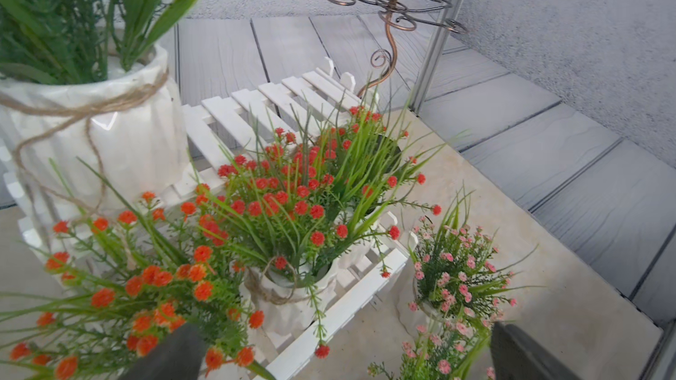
**Question:** How much farther forward along the tool axis is the white pot seen at (139, 136) than the fingertips? Roughly is fine.
**Answer:** 4 in more.

**Question:** Am I supposed to move up or down in my camera frame to point at the white pot seen at (139, 136)?
**Answer:** Direction: up.

**Question:** From the wrist camera view, is the white pot seen at (139, 136) on the gripper's left side? Write 1 for yes and 0 for no.
**Answer:** 1

